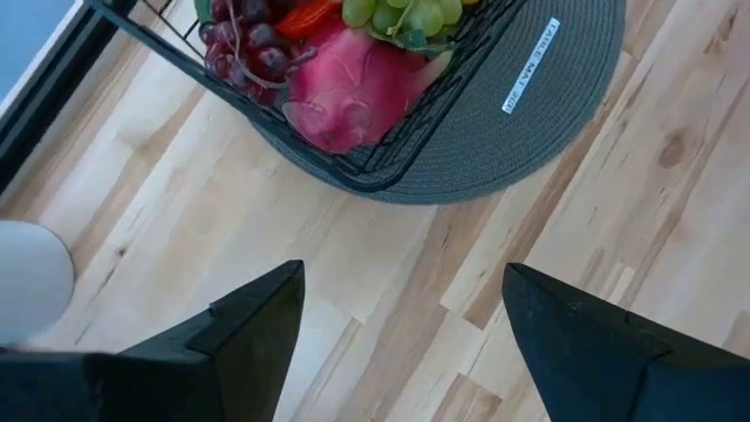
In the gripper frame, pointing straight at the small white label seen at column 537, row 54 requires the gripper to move up.
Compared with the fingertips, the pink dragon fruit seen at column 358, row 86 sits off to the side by 2.3 centimeters to the left.
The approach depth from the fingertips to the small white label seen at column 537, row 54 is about 27.1 centimeters.
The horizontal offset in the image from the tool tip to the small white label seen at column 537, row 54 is 13.2 centimeters to the right.
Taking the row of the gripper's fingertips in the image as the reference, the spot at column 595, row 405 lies below it.
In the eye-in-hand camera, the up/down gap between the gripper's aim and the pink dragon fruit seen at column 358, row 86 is 5.0 centimeters up.
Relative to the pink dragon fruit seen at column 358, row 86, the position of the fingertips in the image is lower.
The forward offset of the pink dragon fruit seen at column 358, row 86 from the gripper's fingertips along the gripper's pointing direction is 15.9 centimeters.
